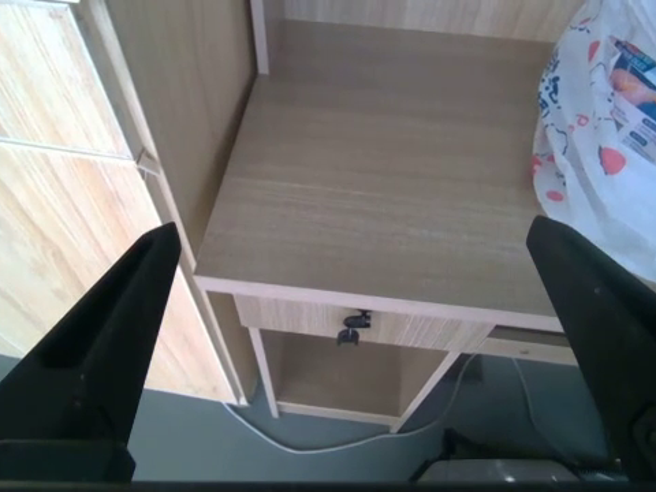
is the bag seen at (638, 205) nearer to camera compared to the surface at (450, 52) yes
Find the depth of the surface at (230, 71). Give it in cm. 52.7 centimetres
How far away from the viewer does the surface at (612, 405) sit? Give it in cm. 9.6 centimetres
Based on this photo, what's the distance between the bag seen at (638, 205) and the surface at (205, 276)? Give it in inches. 15.9 inches
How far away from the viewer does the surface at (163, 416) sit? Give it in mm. 1031 millimetres
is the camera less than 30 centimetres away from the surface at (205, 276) no
